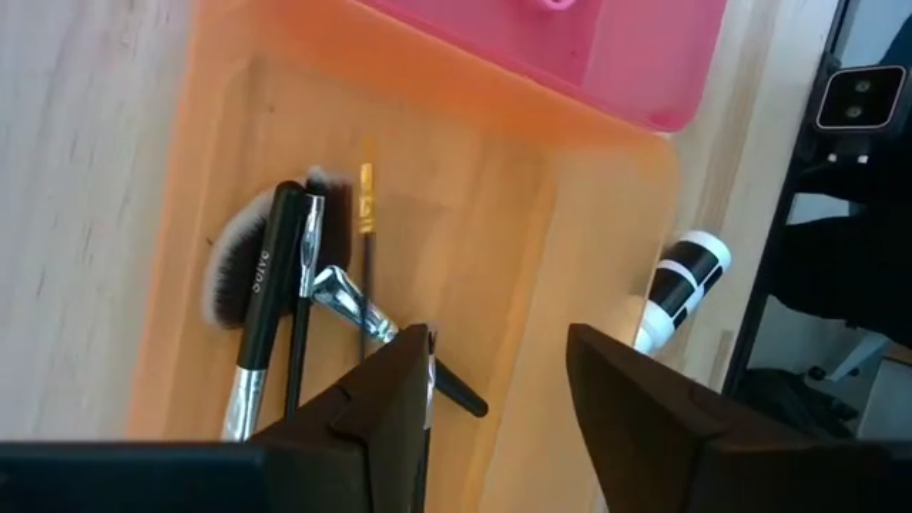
[INFO] the silver ferrule seen at column 245, row 401 L-R distance from jaws: 9.5 centimeters left
[INFO] the brush seen at column 271, row 280 distance from fingertips: 10.4 centimeters
[INFO] forward reach from the fingertips to the silver ferrule seen at column 245, row 401: 5.4 centimeters
